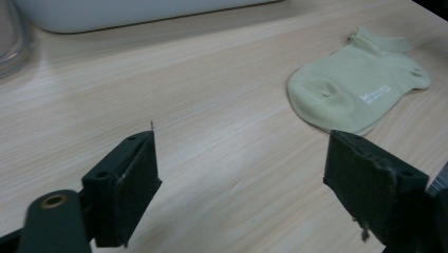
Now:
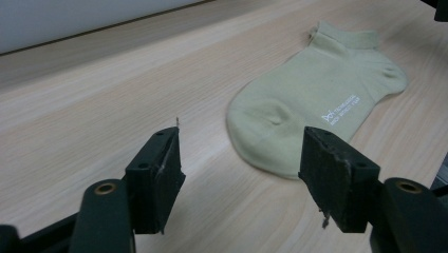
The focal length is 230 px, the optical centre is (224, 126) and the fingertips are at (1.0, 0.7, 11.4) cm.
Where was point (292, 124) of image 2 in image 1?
[338, 97]
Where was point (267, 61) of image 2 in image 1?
[316, 52]
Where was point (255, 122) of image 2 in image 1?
[310, 92]
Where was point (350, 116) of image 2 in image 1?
[383, 100]
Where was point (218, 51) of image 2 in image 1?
[276, 41]
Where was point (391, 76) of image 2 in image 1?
[418, 75]
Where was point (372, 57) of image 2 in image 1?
[402, 59]
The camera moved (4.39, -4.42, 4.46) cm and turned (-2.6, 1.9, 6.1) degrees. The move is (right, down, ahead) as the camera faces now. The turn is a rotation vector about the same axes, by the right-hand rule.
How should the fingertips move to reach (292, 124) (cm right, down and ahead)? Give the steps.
Same point in image 1: (338, 97)
Lens distortion: small
With the camera's turn undone = (338, 97) rotated by (2.6, -1.9, -6.1) degrees = (325, 75)
Parallax in y = 75 − 124 = -49 px
Pixels from centre = 75 − 126 = -51 px
Depth = (focal length × move down − pixels from centre × move ahead) ÷ parallax = (230 × (-4.42) − (-51) × 4.46) ÷ (-49) = (-1016.6 − (-227.46)) ÷ (-49) = -789.14 ÷ (-49) = 16.1 cm
Right of the camera = (x − centre x) × depth ÷ focal length = (292 − 224) × 16.1 ÷ 230 = 4.8 cm
Down from the camera = (y − centre y) × depth ÷ focal length = (124 − 126) × 16.1 ÷ 230 = -0.1 cm
From the fingertips = (right, down, depth) − fingertips = (4.8, -0.1, 16.1) − (1.0, 0.7, 11.4) = (3.8, -0.8, 4.7) cm
Between the fingers? no
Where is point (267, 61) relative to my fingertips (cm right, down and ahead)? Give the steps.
Same point in image 1: (316, 52)
Lens distortion: small
With the camera's turn undone = (316, 52) rotated by (2.6, -1.9, -6.1) degrees = (300, 32)
Parallax in x = 300 − 267 = 33 px
Pixels from centre = 300 − 224 = 76 px
Depth = (focal length × move right − pixels from centre × move ahead) ÷ parallax = (230 × 4.39 − 76 × 4.46) ÷ 33 = (1009.7 − 338.96) ÷ 33 = 670.74 ÷ 33 = 20.3 cm
Right of the camera = (x − centre x) × depth ÷ focal length = (267 − 224) × 20.3 ÷ 230 = 3.8 cm
Down from the camera = (y − centre y) × depth ÷ focal length = (61 − 126) × 20.3 ÷ 230 = -5.7 cm
From the fingertips = (right, down, depth) − fingertips = (3.8, -5.7, 20.3) − (1.0, 0.7, 11.4) = (2.8, -6.4, 8.9) cm
Between the fingers? no
